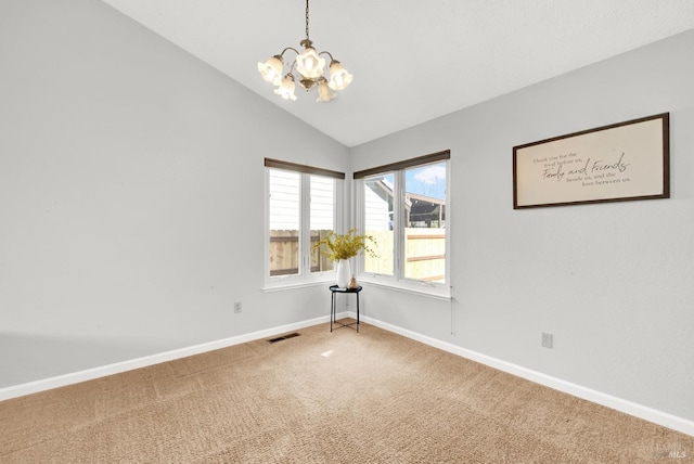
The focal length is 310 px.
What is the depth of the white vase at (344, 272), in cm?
376.6
